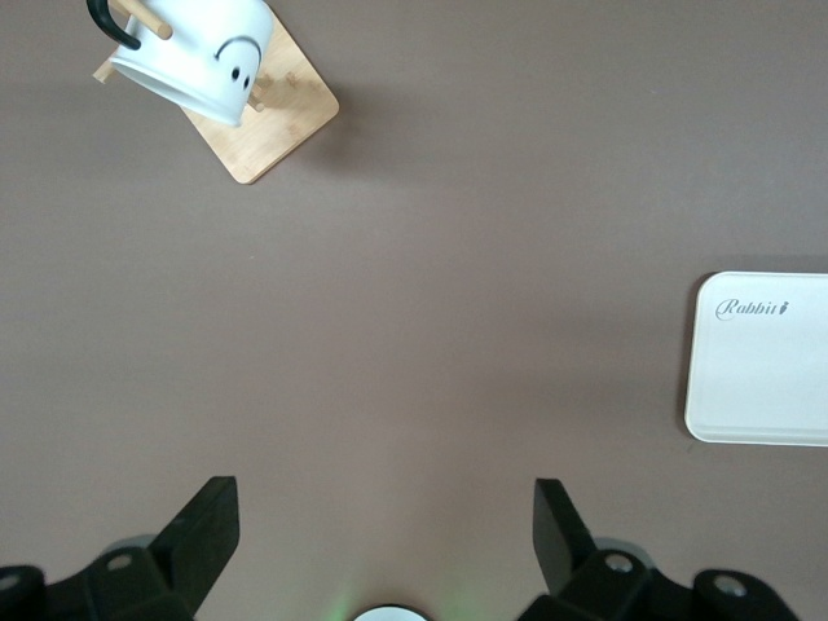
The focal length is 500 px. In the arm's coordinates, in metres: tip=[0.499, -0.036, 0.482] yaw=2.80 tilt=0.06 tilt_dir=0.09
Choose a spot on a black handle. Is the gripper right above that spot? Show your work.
Black handle: pixel (117, 35)
Going straight down, the gripper lands at: (429, 321)
Offset right in the image ≈ -0.190 m
Offset up in the image ≈ 0.229 m
Image right, in the arm's axes = (cos(yaw), sin(yaw)) = (cos(2.80), sin(2.80)) = (-0.942, 0.335)
Image up, in the arm's axes = (-sin(yaw), cos(yaw)) = (-0.335, -0.942)
Move = offset right × image right + offset up × image up = -0.190 × (-0.942, 0.335) + 0.229 × (-0.335, -0.942) = (0.102, -0.279) m
New position = tip + move = (0.499, -0.036) + (0.102, -0.279) = (0.601, -0.315) m
Distance to move = √(0.102² + (-0.279)²) = 0.297 m
Lined up (within 0.02 m)? 0.297 ≥ 0.02, so no
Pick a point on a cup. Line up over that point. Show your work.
Cup: pixel (202, 67)
Going straight down, the gripper lands at: (429, 321)
Offset right in the image ≈ -0.145 m
Offset up in the image ≈ 0.215 m
Image right, in the arm's axes = (cos(yaw), sin(yaw)) = (cos(2.80), sin(2.80)) = (-0.942, 0.335)
Image up, in the arm's axes = (-sin(yaw), cos(yaw)) = (-0.335, -0.942)
Move = offset right × image right + offset up × image up = -0.145 × (-0.942, 0.335) + 0.215 × (-0.335, -0.942) = (0.065, -0.251) m
New position = tip + move = (0.499, -0.036) + (0.065, -0.251) = (0.564, -0.287) m
Distance to move = √(0.065² + (-0.251)²) = 0.259 m
Lined up already (within 0.02 m)? 0.259 ≥ 0.02, so no
